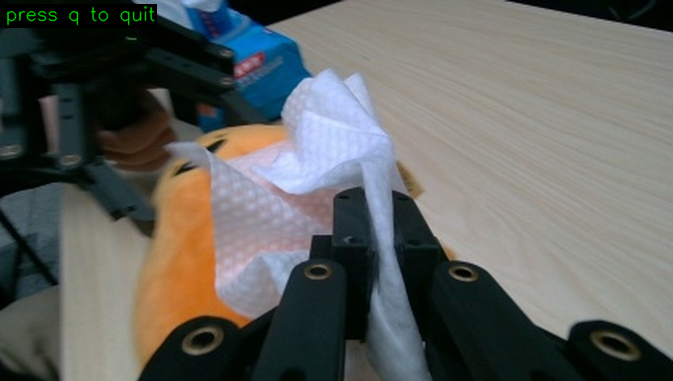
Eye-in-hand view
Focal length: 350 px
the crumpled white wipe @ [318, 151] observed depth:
107 millimetres
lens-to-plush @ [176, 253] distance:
105 millimetres
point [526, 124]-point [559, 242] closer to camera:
Point [559, 242]
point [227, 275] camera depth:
100 millimetres
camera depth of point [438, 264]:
74 millimetres
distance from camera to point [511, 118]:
294 millimetres
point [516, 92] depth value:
321 millimetres
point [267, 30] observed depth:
319 millimetres
